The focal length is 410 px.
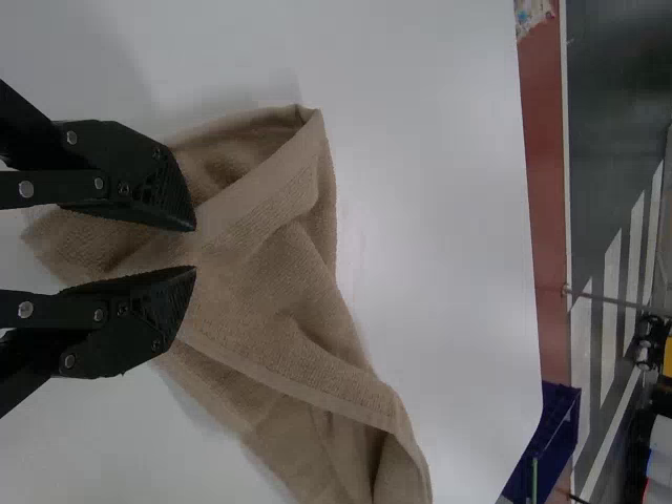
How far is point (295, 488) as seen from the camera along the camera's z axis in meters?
0.325

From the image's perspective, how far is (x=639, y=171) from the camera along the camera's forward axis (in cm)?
451.7

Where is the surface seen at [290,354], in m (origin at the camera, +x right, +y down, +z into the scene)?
(-0.029, 0.068, 0.264)

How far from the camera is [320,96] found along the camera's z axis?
290mm

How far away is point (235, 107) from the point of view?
0.813ft

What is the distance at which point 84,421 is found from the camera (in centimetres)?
21.6

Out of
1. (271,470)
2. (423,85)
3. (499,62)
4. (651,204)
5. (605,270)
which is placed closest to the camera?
(271,470)

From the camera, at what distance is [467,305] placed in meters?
0.483

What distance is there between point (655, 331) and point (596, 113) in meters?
4.550

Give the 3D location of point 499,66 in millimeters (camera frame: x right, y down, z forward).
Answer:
(176, -195, 440)

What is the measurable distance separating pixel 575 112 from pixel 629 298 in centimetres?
343.7

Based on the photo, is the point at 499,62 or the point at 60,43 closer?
the point at 60,43

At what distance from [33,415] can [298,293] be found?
0.490 feet

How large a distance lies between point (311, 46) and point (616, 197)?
469.4 centimetres

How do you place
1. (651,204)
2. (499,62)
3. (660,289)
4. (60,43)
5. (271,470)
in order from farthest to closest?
(660,289) > (651,204) > (499,62) > (271,470) > (60,43)

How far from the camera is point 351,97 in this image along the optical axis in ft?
1.014

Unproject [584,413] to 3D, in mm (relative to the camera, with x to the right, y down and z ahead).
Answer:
(2750, 1827, 4509)

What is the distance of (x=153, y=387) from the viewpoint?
23.9 cm

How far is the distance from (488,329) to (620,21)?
3.906 metres

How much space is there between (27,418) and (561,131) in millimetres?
3180

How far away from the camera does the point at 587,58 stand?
2.892 metres

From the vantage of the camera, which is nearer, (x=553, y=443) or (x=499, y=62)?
(x=499, y=62)

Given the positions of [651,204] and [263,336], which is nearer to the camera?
[263,336]
